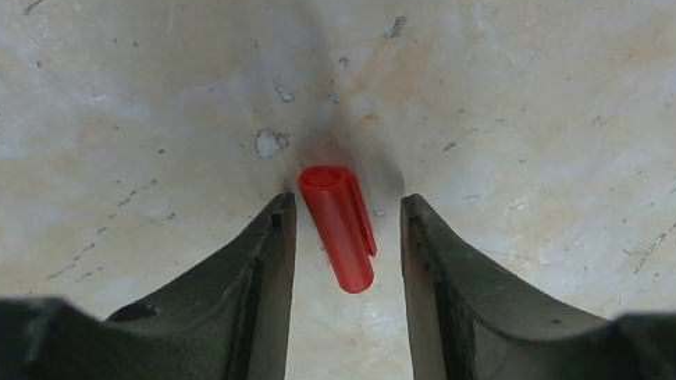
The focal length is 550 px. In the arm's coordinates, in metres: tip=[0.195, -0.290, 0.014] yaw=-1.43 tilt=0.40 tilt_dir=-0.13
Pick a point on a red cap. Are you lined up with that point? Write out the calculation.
Red cap: at (331, 192)
Where the gripper would land: (350, 208)
Gap right in the picture ≈ -0.006 m
Gap up in the picture ≈ 0.009 m
Picture right, in the arm's axes = (cos(yaw), sin(yaw)) = (cos(-1.43), sin(-1.43)) = (0.140, -0.990)
Picture up, in the arm's axes = (-sin(yaw), cos(yaw)) = (0.990, 0.140)
Move = gap right × picture right + gap up × picture up = -0.006 × (0.140, -0.990) + 0.009 × (0.990, 0.140) = (0.008, 0.007) m
Target = tip + move = (0.195, -0.290) + (0.008, 0.007) = (0.203, -0.283) m
Distance to move = √(0.008² + 0.007²) = 0.011 m
Lined up (within 0.02 m)? 0.011 < 0.02, so yes
